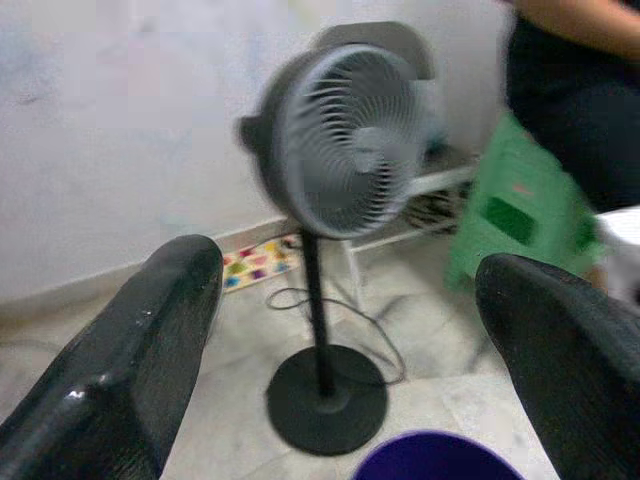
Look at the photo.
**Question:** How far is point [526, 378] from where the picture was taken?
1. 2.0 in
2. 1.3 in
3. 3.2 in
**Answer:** 3.

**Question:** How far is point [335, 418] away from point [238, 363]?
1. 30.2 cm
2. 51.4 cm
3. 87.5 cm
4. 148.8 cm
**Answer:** 1.

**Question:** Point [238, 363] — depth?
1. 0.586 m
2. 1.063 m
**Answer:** 2.

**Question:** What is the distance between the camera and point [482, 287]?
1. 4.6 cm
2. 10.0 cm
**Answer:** 2.

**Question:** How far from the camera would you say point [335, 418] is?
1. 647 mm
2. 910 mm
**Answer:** 2.

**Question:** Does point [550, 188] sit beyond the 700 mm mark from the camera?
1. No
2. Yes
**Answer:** 2.

